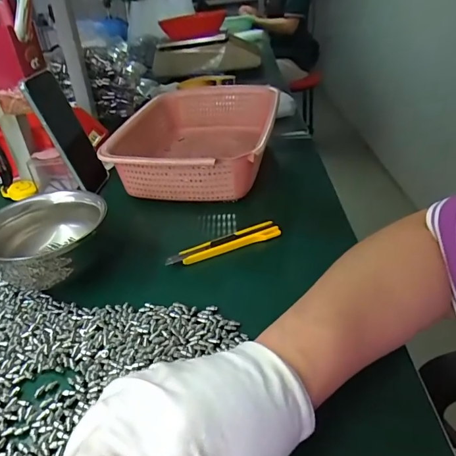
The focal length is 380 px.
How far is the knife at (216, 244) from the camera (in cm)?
41.1
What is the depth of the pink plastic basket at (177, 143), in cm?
57.1
